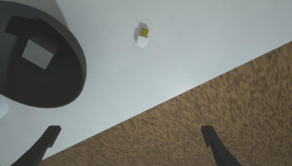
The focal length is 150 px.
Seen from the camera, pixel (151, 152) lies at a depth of 173.9 cm.
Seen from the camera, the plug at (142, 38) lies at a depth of 25.2 cm.
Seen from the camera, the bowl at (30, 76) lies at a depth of 27.5 cm.
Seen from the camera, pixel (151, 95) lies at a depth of 33.1 cm.
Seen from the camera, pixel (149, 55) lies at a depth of 27.7 cm.
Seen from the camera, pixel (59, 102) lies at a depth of 26.2 cm.
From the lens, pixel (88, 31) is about 25.2 cm away.
